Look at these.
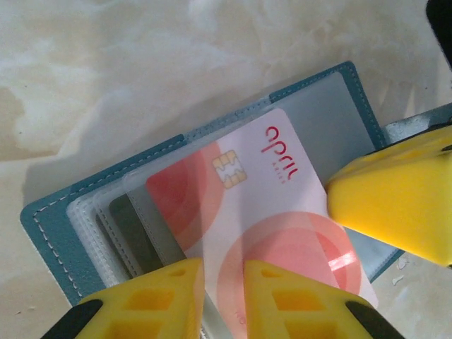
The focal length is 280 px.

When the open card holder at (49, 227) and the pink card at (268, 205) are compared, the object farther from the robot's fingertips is the open card holder.
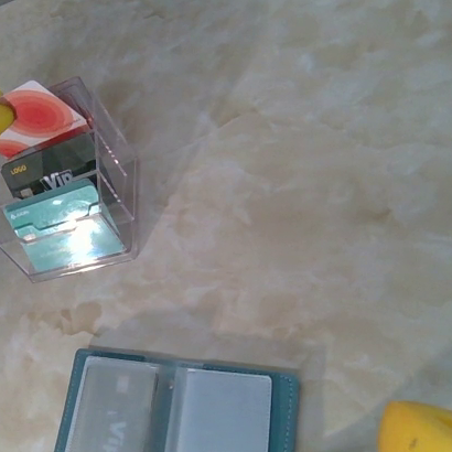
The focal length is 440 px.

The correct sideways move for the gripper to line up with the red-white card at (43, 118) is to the left.
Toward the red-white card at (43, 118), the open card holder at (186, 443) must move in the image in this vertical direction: up.
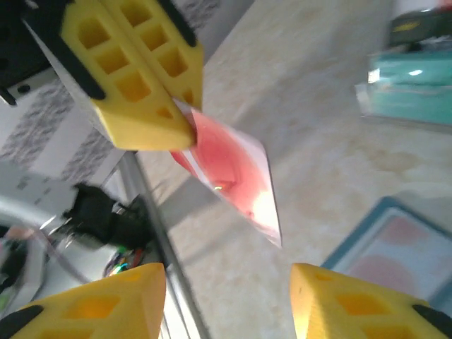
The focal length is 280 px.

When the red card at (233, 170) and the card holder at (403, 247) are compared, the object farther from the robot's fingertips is the card holder.
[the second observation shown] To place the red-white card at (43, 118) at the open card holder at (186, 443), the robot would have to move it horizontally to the right in the image.
